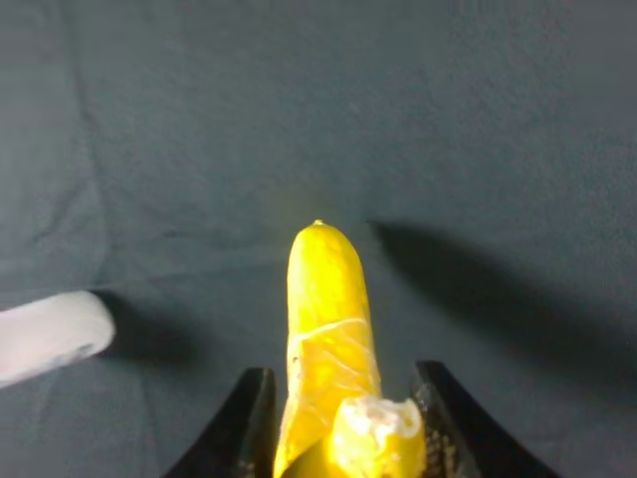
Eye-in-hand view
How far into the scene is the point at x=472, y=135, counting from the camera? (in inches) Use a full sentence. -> Relative to the camera, the point at x=472, y=135 sits at a depth of 10.9 inches.
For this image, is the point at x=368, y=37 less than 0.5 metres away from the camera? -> yes
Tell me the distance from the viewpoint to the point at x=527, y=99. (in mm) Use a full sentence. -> The point at x=527, y=99 has a depth from the camera of 265 millimetres.
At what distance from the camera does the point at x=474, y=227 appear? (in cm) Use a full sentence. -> The z-distance from the camera to the point at x=474, y=227 is 28.0 centimetres.
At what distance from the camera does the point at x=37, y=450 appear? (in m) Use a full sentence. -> Along the camera's viewing axis, the point at x=37, y=450 is 0.405 metres out.
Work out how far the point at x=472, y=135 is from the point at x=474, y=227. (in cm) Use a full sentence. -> A straight line from the point at x=472, y=135 to the point at x=474, y=227 would be 4.2 centimetres long.
